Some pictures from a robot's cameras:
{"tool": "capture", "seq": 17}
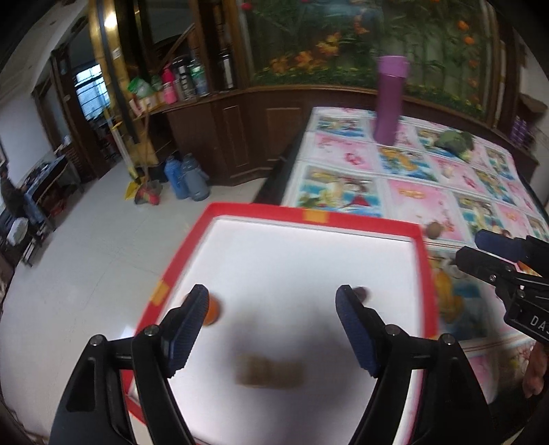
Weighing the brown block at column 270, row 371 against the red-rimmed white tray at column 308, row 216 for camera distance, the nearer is the brown block.
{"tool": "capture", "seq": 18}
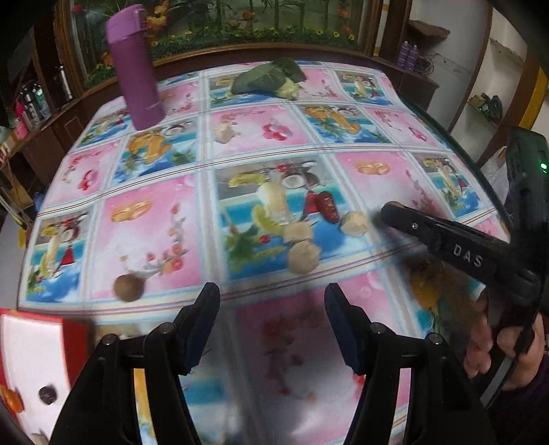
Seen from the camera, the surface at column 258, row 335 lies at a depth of 0.14 m.
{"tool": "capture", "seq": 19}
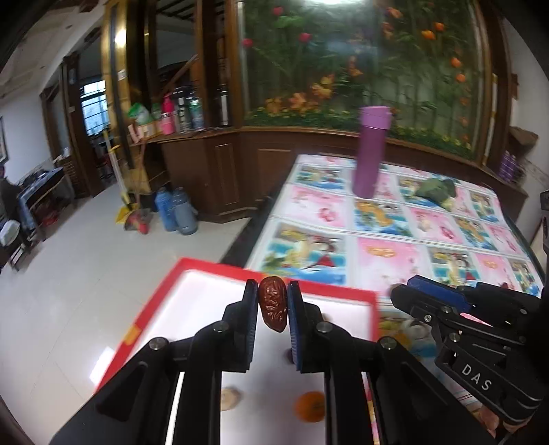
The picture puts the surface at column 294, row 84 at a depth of 1.09 m.
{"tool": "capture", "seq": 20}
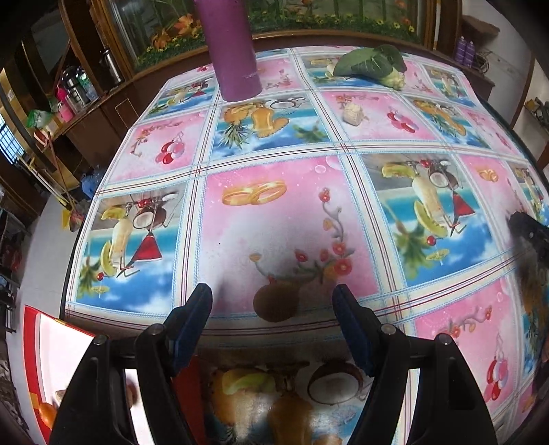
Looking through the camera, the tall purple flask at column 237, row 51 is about 0.20 m away.
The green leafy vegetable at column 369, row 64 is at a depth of 0.24 m.
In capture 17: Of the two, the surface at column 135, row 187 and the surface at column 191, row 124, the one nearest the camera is the surface at column 191, row 124.
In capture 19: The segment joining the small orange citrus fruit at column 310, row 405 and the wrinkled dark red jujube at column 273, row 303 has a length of 0.11 m.
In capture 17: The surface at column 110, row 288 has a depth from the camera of 1.10 m.
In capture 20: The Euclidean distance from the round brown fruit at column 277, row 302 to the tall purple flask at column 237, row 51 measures 0.29 m.
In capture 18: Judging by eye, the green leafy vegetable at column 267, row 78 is 0.30 m from the camera.
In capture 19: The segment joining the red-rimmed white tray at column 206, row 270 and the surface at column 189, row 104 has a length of 1.61 m.
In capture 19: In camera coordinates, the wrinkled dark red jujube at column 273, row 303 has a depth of 0.11 m.
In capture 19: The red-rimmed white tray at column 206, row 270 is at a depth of 0.28 m.
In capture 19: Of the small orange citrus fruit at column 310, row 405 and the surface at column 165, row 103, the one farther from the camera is the surface at column 165, row 103.
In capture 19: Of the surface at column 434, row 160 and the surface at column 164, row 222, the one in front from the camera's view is the surface at column 434, row 160.
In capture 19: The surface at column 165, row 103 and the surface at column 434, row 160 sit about 2.08 m from each other.
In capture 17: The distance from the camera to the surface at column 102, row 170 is 2.47 m.
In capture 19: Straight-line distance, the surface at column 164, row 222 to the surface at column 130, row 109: 1.01 m.
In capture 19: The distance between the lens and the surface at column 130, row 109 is 1.20 m.
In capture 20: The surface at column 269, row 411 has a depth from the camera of 0.09 m.
